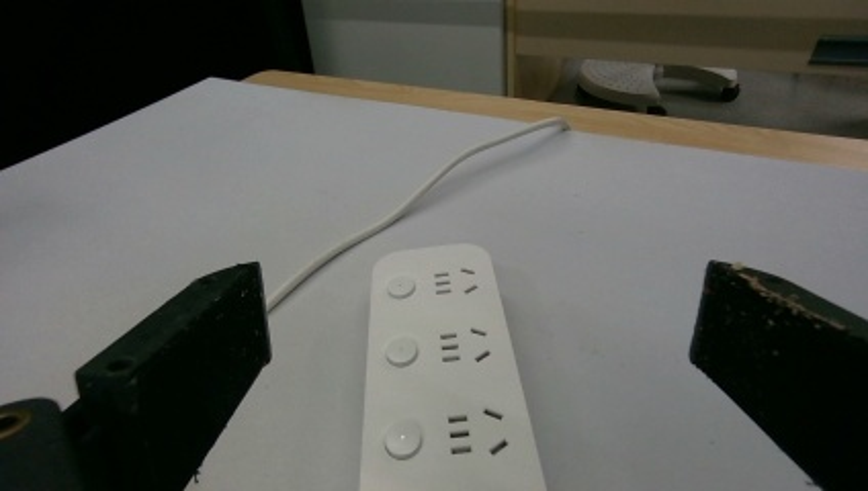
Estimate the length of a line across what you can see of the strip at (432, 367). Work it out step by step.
Real size ≈ 6.6 cm
Opposite edges: (367, 367), (516, 367)
Apparent size = 516 - 367 = 149 px
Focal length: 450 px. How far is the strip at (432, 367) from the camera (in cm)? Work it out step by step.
Depth = focal length × real size / apparent size = 450 × 6.6 / 149 = 19.9 cm
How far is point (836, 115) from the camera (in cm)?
177.6
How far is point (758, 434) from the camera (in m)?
0.189
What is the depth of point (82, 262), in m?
0.335
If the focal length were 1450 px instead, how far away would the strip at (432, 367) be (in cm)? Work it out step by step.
Depth = focal length × real size / apparent size = 1450 × 6.6 / 149 = 64.2 cm
